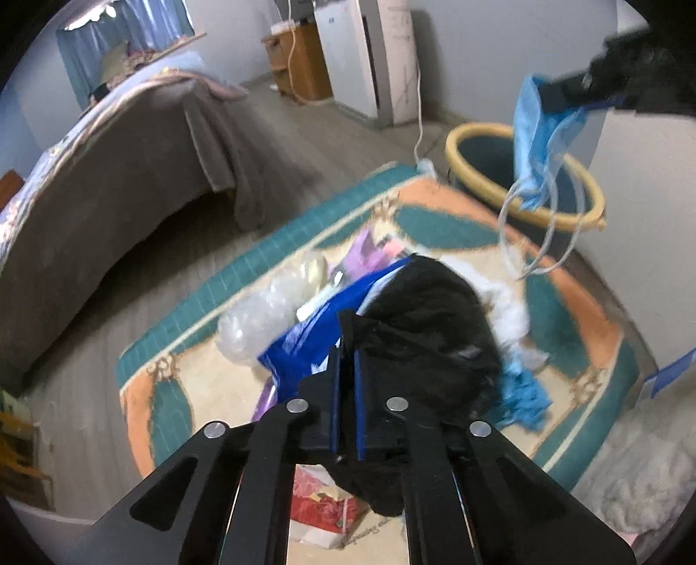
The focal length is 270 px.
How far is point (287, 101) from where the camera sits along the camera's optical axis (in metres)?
1.407

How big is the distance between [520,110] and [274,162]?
0.950 metres

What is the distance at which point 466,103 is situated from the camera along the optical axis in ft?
2.424

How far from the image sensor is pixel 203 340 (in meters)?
0.254

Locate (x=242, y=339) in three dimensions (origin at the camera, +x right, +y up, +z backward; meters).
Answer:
(-0.082, -0.040, -0.193)

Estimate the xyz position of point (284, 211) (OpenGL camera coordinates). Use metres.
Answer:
(-0.181, 0.214, -0.720)

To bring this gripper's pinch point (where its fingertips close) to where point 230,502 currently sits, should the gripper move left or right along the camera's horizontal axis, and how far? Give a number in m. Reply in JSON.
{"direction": "left", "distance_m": 0.030}

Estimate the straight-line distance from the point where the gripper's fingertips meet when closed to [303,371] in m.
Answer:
0.069

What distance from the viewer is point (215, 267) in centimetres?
64.9

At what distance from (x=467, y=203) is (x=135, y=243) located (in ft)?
2.662

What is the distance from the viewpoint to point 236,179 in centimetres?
60.7

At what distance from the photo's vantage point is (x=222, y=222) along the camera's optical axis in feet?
2.466

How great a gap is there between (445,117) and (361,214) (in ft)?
2.953

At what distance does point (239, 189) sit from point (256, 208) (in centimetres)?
8.5

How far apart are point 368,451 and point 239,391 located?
0.205m

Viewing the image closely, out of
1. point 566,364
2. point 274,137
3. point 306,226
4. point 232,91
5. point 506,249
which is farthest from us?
point 274,137

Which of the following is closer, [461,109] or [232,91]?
[232,91]

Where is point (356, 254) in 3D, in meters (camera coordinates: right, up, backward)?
(0.007, 0.027, -0.223)

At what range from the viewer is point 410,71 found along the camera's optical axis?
75.8cm

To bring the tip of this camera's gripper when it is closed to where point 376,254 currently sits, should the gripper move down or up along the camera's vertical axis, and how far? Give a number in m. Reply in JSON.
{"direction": "up", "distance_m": 0.061}

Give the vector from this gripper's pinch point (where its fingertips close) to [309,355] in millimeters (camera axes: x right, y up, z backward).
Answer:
(-29, -15, -60)

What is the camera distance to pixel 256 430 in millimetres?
63

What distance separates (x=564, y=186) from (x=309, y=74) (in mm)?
1419

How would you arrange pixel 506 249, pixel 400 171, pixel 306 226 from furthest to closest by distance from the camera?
pixel 400 171 > pixel 306 226 > pixel 506 249

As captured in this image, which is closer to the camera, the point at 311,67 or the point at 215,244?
the point at 215,244

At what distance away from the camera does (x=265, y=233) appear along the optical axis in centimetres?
68.3

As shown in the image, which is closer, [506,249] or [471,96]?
[506,249]
